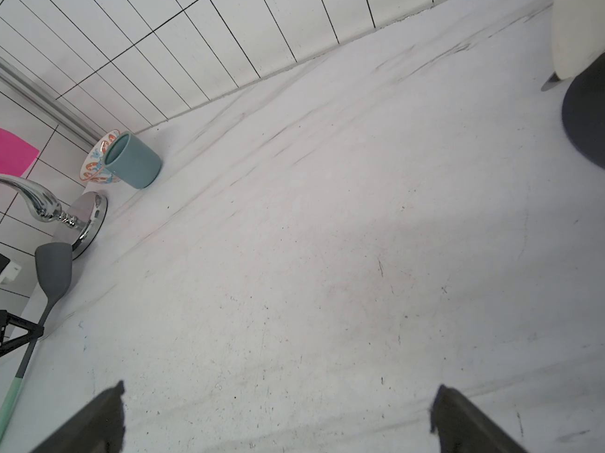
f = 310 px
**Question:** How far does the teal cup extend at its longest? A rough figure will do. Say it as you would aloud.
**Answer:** Four inches

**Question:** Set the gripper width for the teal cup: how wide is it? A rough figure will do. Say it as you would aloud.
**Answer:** Three inches

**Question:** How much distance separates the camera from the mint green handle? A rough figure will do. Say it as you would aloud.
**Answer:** Nineteen inches

